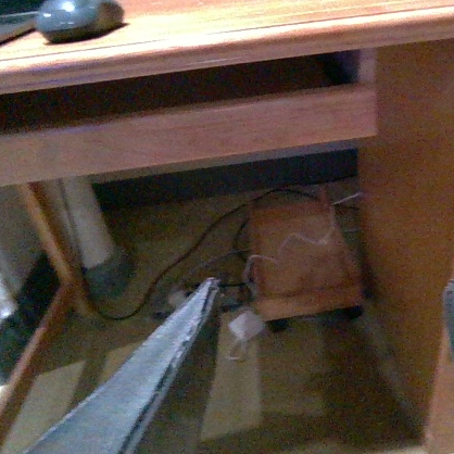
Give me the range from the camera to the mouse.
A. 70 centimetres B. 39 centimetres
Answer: B
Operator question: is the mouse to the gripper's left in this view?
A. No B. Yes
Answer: B
